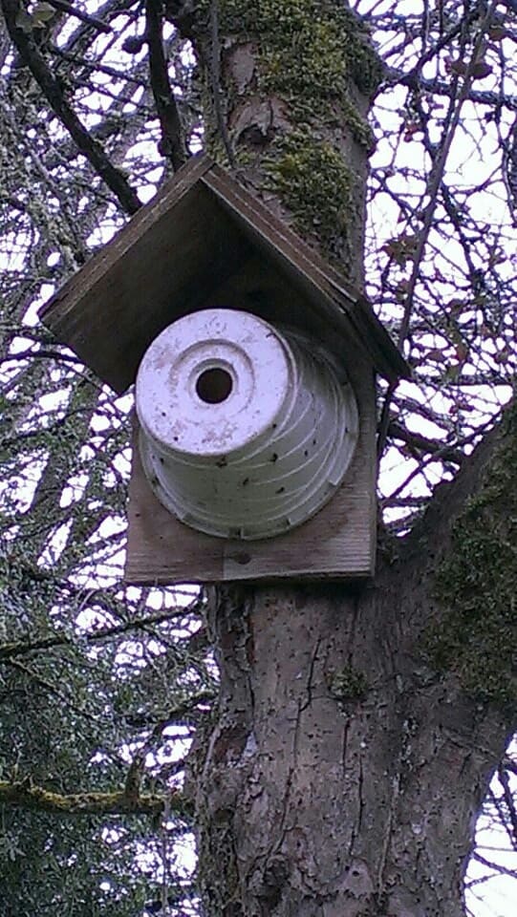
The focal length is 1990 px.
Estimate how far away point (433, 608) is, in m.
1.649
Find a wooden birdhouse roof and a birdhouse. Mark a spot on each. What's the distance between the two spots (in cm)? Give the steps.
Wooden birdhouse roof: at (201, 273), depth ≈ 184.2 cm
Birdhouse: at (233, 389), depth ≈ 170.6 cm
Offset in the image plane ≈ 11.6 cm
Depth offset = 184.2 - 170.6 = 13.6 cm
Distance = √(offset in the image plane² + depth offset²) = √(11.6² + 13.6²) = 17.9 cm
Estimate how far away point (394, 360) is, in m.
1.751
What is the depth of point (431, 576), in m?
1.658
